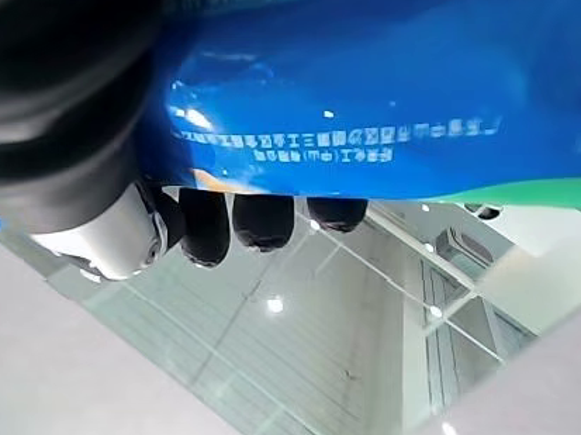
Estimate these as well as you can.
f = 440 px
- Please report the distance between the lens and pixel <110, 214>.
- 9.1 cm
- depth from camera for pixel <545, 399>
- 62.2 cm
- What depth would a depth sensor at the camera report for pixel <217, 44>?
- 7.8 cm
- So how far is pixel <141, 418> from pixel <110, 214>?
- 89.7 cm
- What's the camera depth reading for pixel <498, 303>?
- 59.7 cm
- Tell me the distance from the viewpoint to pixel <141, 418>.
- 85.4 cm
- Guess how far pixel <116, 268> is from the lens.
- 10.4 cm
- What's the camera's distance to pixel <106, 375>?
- 84.5 cm
